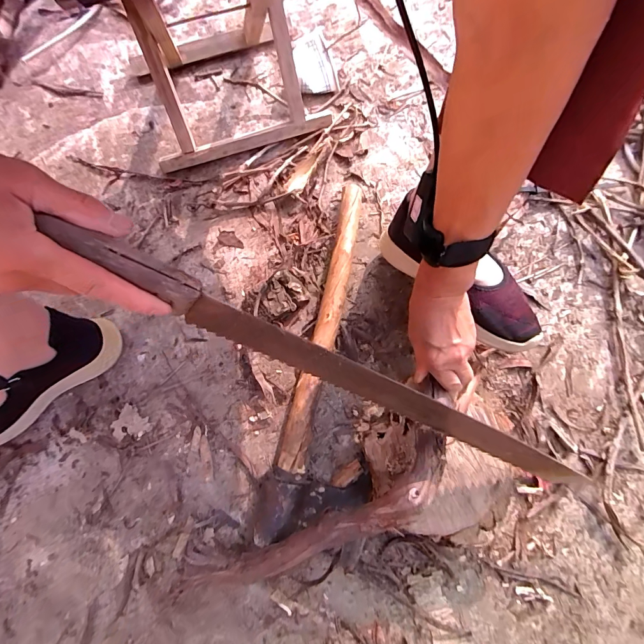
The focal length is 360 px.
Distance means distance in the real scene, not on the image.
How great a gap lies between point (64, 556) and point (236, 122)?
672 mm

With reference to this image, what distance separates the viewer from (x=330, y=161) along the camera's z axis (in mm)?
581

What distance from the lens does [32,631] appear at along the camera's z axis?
423 mm

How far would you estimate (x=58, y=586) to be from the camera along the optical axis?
436 millimetres

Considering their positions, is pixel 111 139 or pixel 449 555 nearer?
pixel 449 555

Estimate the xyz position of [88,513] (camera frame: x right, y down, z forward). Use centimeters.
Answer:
(-29.5, 24.2, 45.1)

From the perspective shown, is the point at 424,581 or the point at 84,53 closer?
the point at 424,581

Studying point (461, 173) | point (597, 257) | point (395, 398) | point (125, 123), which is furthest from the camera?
point (125, 123)

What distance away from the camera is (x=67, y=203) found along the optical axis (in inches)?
7.79

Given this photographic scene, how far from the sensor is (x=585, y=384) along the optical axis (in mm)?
500

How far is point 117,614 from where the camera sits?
427 millimetres

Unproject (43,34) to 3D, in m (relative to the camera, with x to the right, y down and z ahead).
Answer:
(-0.500, -0.516, 0.641)

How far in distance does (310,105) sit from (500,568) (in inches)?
28.70

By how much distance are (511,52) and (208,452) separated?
1.615 ft

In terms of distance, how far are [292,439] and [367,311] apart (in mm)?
208

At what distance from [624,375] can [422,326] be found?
1.148 ft

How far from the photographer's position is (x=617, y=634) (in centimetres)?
42.3

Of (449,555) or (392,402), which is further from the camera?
(449,555)

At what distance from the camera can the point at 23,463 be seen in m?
0.47

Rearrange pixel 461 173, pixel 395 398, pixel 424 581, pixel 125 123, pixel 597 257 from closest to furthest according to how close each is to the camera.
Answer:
pixel 461 173, pixel 395 398, pixel 424 581, pixel 597 257, pixel 125 123

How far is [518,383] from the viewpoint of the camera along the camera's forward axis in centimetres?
49.7

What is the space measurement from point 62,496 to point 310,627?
0.35 m

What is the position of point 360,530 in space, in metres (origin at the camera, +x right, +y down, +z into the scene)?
(0.036, 0.196, 0.336)
